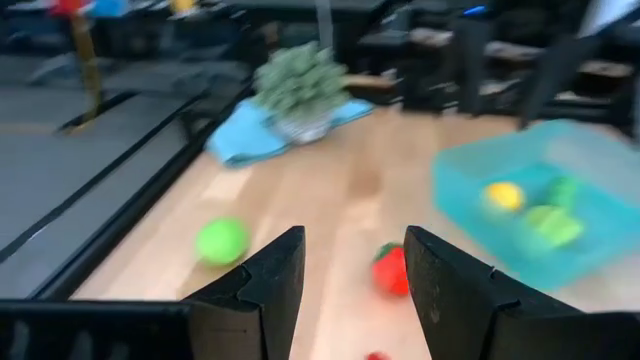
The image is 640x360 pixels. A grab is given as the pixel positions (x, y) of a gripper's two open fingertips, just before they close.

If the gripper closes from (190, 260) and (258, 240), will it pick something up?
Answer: Yes

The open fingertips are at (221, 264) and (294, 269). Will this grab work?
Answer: No

